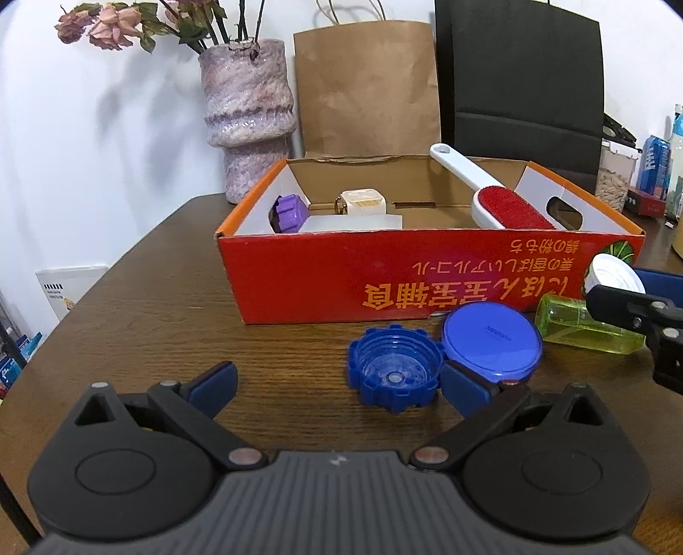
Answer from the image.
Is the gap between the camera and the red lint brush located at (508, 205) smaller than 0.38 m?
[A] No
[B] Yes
[B] Yes
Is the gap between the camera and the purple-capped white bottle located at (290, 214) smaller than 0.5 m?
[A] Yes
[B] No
[A] Yes
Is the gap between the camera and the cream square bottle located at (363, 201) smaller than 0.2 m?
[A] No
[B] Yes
[A] No
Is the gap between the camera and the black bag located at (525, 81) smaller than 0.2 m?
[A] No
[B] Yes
[A] No
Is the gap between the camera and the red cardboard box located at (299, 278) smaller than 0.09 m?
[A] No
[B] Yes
[A] No
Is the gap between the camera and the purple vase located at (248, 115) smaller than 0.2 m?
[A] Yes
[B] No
[B] No
